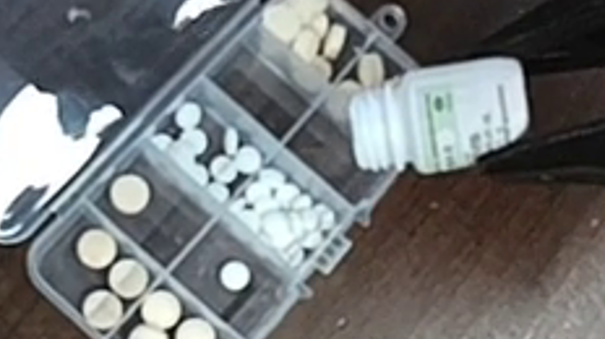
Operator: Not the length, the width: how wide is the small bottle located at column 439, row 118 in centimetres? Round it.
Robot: 3 cm.
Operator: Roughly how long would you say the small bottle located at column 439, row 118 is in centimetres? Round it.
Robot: 5 cm.
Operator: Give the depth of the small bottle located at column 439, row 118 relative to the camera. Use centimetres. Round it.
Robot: 23 cm.
